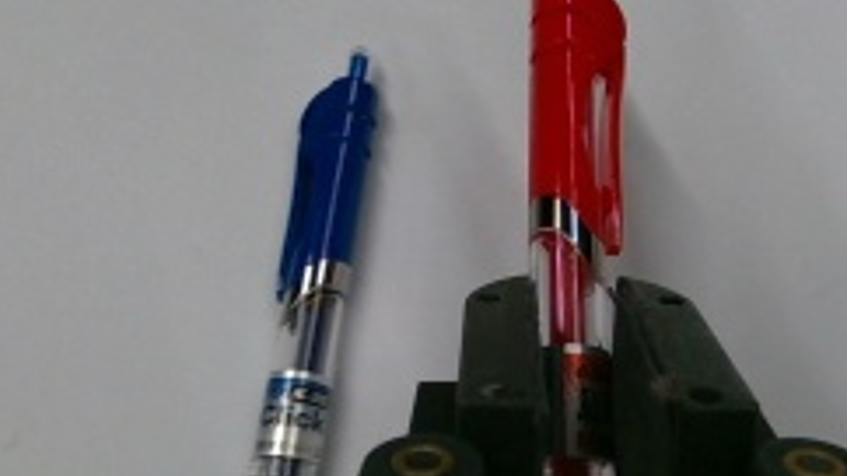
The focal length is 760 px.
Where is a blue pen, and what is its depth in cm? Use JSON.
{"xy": [341, 120], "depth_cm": 15.9}
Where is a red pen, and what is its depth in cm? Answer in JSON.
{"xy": [575, 61], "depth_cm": 11.0}
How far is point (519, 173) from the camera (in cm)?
16.3
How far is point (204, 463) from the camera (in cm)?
14.1
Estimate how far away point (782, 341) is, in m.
0.145
